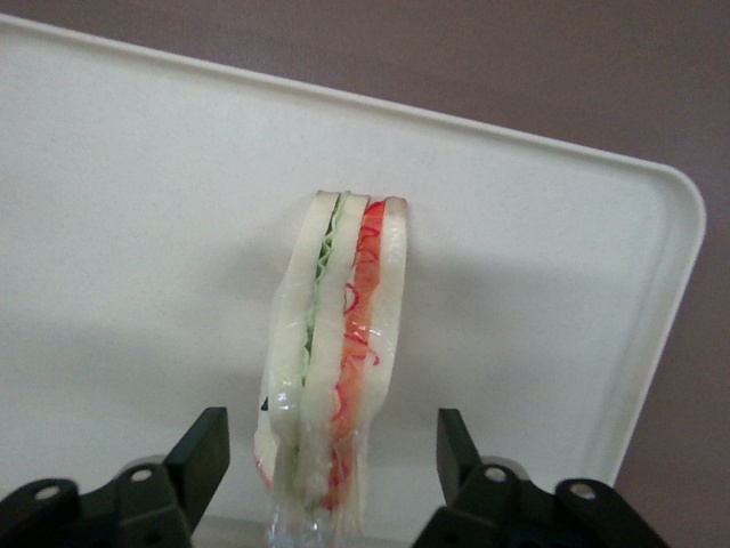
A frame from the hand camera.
To aim directly at the sandwich at pixel (335, 355), the end effector must shift, in its own camera frame, up.
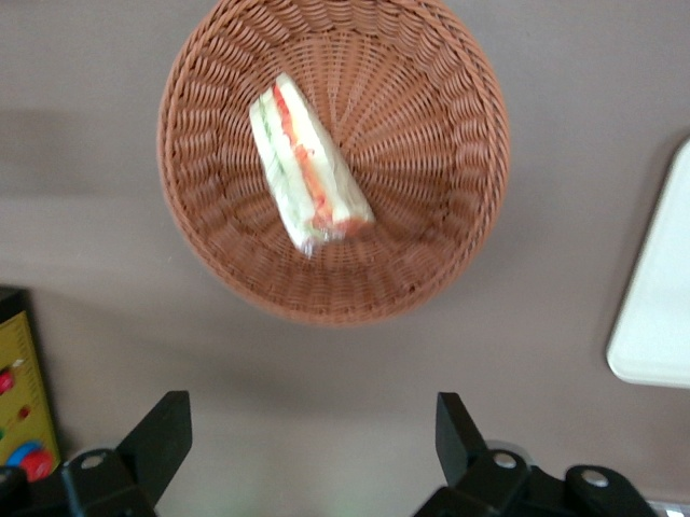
To aim directly at the sandwich, the end effector must shift, in its own camera frame, up.
